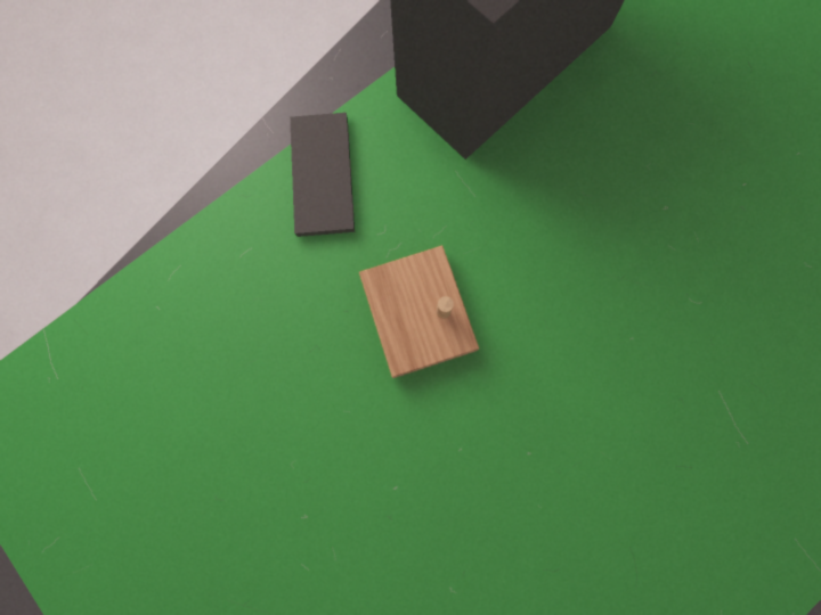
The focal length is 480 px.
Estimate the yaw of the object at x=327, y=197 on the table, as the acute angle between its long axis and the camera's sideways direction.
85 deg
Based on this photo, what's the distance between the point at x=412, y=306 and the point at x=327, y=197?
8.4 cm
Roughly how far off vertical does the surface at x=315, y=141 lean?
90 deg
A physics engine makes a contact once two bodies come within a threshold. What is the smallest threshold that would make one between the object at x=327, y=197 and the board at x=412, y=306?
2.7 cm
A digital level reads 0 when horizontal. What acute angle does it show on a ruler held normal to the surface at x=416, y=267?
90 deg
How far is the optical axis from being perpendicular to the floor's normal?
79 deg
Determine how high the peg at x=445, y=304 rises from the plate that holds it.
2.2 cm
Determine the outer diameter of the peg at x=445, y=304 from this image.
0.8 cm
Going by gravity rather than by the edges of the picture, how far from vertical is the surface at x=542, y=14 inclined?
0 deg
